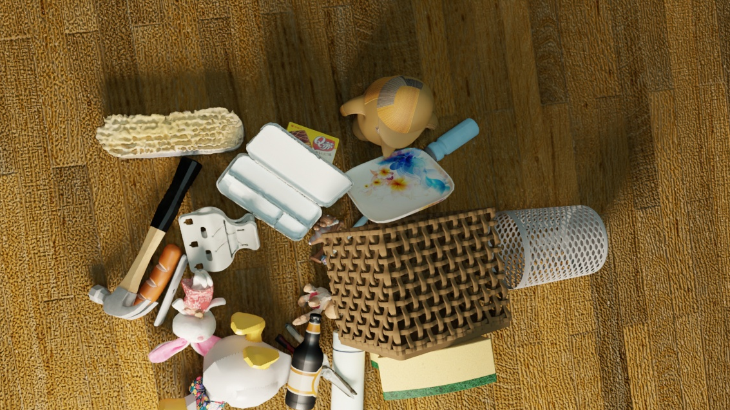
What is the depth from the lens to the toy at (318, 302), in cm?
117.9
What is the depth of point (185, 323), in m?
1.09
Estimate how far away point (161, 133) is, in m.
1.10
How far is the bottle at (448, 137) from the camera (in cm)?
121.2
